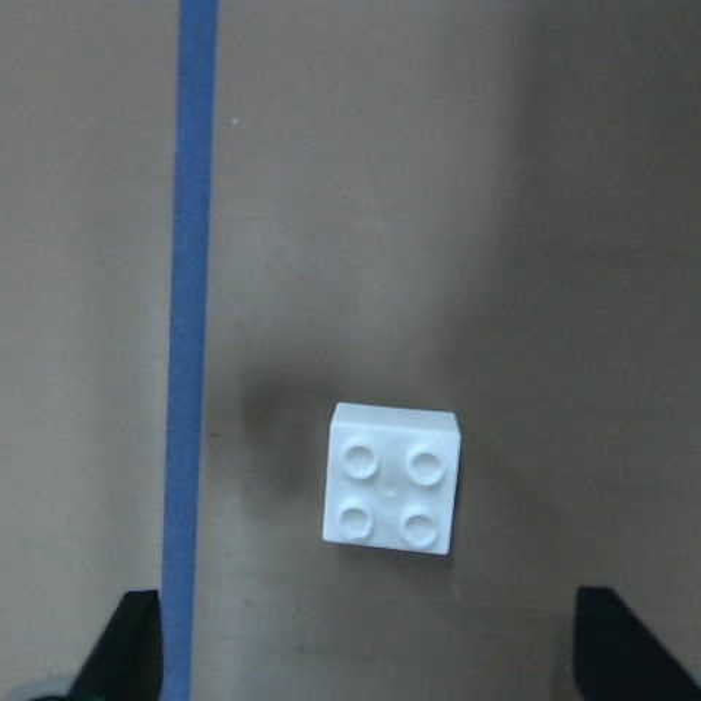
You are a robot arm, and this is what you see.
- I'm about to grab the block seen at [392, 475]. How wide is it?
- I'd put it at 1.2 in.
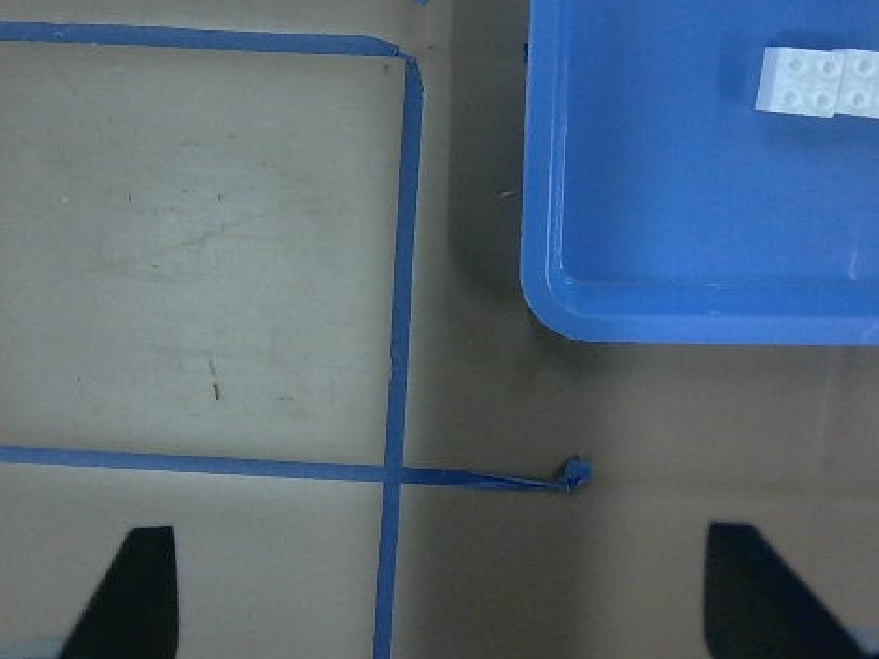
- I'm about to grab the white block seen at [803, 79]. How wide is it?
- I'd put it at 1.4 in.
